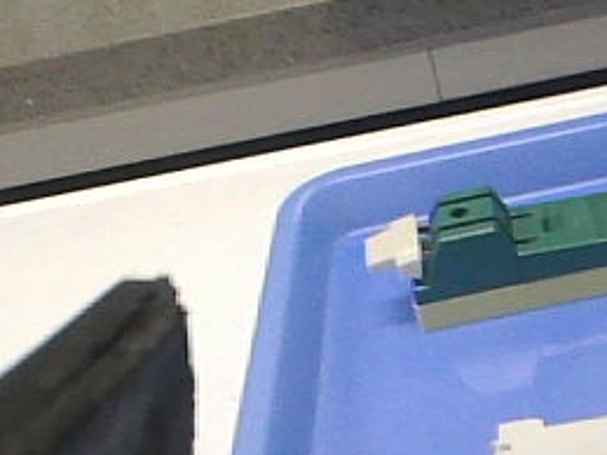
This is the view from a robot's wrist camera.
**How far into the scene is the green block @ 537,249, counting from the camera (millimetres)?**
520

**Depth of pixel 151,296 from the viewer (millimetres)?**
112

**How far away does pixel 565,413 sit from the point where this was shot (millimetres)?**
474

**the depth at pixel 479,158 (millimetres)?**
617

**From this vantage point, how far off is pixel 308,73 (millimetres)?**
725

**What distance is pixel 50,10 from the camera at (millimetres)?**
807

